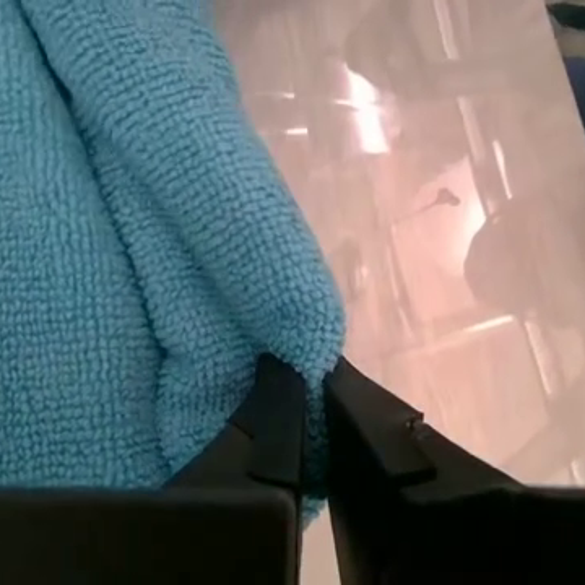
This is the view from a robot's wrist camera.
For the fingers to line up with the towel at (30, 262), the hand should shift 54 millimetres to the left.
